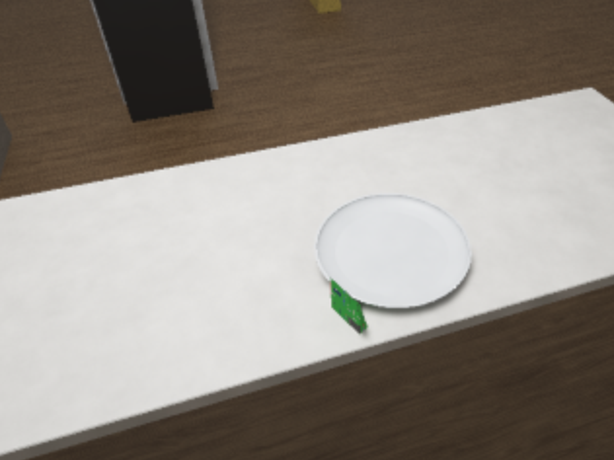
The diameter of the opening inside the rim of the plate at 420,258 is 25.1 centimetres.
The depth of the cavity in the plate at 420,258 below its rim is 1.7 centimetres.
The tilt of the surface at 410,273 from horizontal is 0°.
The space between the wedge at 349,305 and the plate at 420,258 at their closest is 1.0 centimetres.
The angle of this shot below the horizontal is 44°.
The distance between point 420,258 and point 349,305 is 18.2 centimetres.
